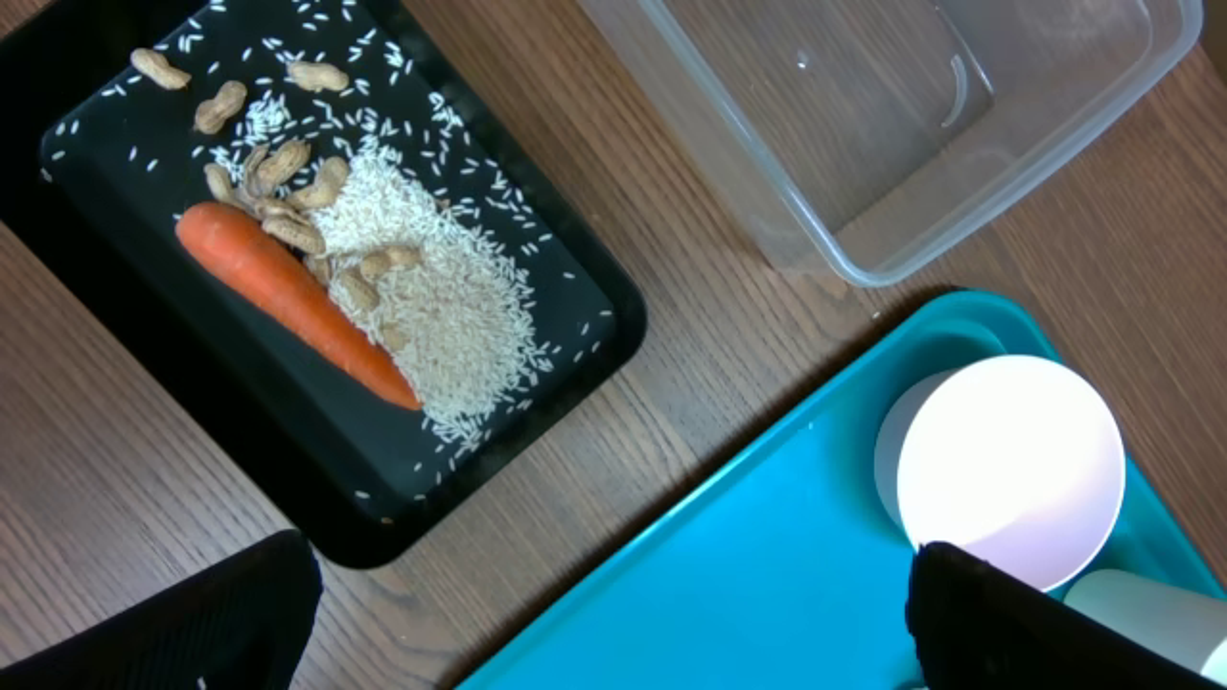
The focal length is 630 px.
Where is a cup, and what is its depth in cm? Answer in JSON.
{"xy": [999, 451], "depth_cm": 33.2}
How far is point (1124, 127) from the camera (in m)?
0.350
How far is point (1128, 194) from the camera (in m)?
0.352
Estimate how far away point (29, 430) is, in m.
0.300
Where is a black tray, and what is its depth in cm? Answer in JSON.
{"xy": [240, 374], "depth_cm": 30.5}
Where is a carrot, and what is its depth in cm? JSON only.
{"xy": [240, 255], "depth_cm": 27.9}
